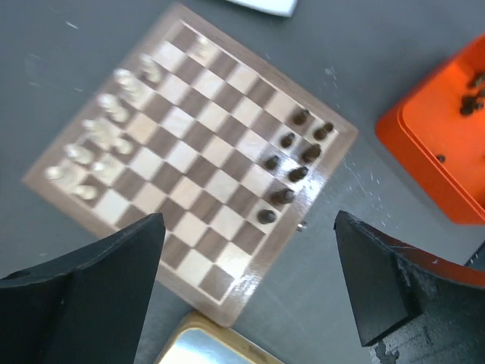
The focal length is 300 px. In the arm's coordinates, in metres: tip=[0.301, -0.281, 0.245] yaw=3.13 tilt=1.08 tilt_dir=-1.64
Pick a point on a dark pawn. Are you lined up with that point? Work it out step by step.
Dark pawn: pixel (298, 174)
Where the gripper would land, going straight down: (234, 234)
Gap right in the picture: about 0.073 m
Gap up in the picture: about 0.069 m
Picture right, in the arm's axes = (cos(yaw), sin(yaw)) = (cos(3.13), sin(3.13)) = (-1.000, 0.012)
Picture up, in the arm's axes = (-sin(yaw), cos(yaw)) = (-0.012, -1.000)
Move = gap right * picture right + gap up * picture up = 0.073 * (-1.000, 0.012) + 0.069 * (-0.012, -1.000) = (-0.074, -0.068) m
New position = tip + move = (0.301, -0.281) + (-0.074, -0.068) = (0.227, -0.349) m
Length of the move = sqrt((-0.074)^2 + (-0.068)^2) = 0.100 m
Lined up (within 0.02 m)? 0.100 >= 0.02, so no
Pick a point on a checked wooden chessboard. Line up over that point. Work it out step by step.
Checked wooden chessboard: pixel (199, 128)
Where the gripper would land, going straight down: (234, 234)
Gap right in the picture: about -0.043 m
Gap up in the picture: about 0.125 m
Picture right, in the arm's axes = (cos(yaw), sin(yaw)) = (cos(3.13), sin(3.13)) = (-1.000, 0.012)
Picture up, in the arm's axes = (-sin(yaw), cos(yaw)) = (-0.012, -1.000)
Move = gap right * picture right + gap up * picture up = -0.043 * (-1.000, 0.012) + 0.125 * (-0.012, -1.000) = (0.041, -0.126) m
New position = tip + move = (0.301, -0.281) + (0.041, -0.126) = (0.342, -0.407) m
Length of the move = sqrt(0.041^2 + (-0.126)^2) = 0.133 m
Lined up already (within 0.02 m)? 0.133 >= 0.02, so no
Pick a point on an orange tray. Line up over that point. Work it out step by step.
Orange tray: pixel (425, 127)
Where the gripper would land, going straight down: (234, 234)
Gap right in the picture: about 0.263 m
Gap up in the picture: about 0.147 m
Picture right, in the arm's axes = (cos(yaw), sin(yaw)) = (cos(3.13), sin(3.13)) = (-1.000, 0.012)
Picture up, in the arm's axes = (-sin(yaw), cos(yaw)) = (-0.012, -1.000)
Move = gap right * picture right + gap up * picture up = 0.263 * (-1.000, 0.012) + 0.147 * (-0.012, -1.000) = (-0.265, -0.144) m
New position = tip + move = (0.301, -0.281) + (-0.265, -0.144) = (0.036, -0.425) m
Length of the move = sqrt((-0.265)^2 + (-0.144)^2) = 0.302 m
Lined up already (within 0.02 m)? 0.302 >= 0.02, so no
